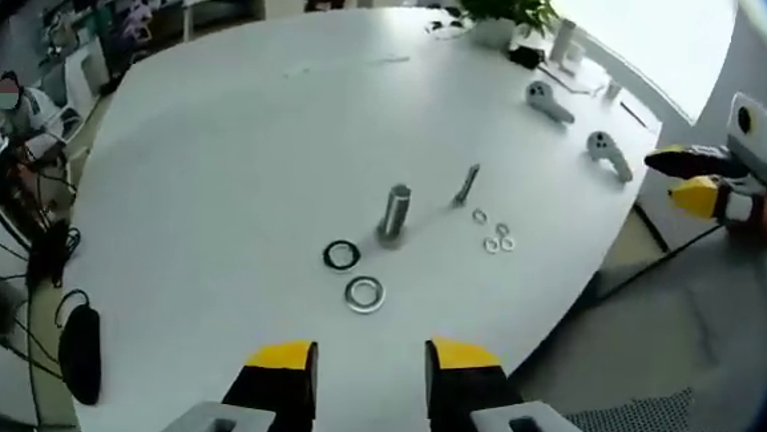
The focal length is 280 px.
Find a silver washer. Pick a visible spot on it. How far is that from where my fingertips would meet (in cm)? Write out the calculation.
Where the fingertips would meet: at (362, 327), depth ≈ 12.4 cm
Silver washer: at (358, 282), depth ≈ 26.3 cm
Forward = object depth - fingertip depth = 26.3 - 12.4 = 13.9 cm
Right of the fingertips ≈ -0.7 cm
Down from the fingertips ≈ 1.0 cm
Straight-line distance = sqrt(forward^2 + right^2 + down^2) = sqrt(13.9^2 + (-0.7)^2 + 1.0^2) = 14.0 cm
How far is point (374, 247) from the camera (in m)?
0.287
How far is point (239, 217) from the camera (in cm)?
29.7
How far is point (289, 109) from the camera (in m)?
0.431
